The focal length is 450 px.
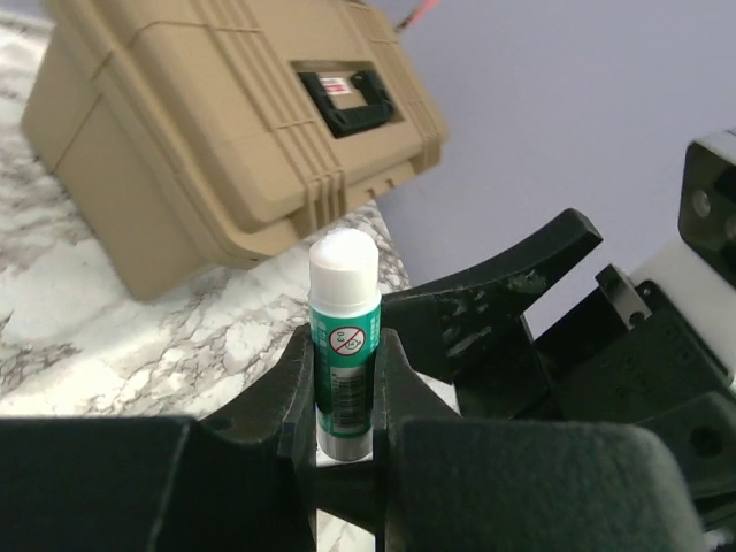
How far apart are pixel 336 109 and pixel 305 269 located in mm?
266

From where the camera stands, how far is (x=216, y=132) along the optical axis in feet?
0.996

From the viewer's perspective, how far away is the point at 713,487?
108 millimetres

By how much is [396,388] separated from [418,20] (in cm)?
83.4

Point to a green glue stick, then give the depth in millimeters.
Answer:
[342, 345], 118 millimeters

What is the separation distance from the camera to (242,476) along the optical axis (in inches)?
1.76

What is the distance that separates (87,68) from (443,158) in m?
0.588

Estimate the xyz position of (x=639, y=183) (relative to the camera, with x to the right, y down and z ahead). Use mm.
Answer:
(385, -141, 642)

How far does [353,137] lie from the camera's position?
428 millimetres

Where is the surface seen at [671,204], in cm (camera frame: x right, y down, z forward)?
(42.0, -10.9, 62.6)

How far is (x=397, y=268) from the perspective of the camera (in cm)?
82.1

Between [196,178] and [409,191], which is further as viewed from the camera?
[409,191]

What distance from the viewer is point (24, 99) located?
429 mm

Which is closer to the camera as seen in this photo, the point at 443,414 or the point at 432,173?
the point at 443,414

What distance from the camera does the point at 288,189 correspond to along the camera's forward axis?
0.330 metres

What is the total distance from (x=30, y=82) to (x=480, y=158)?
61.1cm

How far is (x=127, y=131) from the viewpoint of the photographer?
1.090 feet

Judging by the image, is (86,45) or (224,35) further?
(224,35)
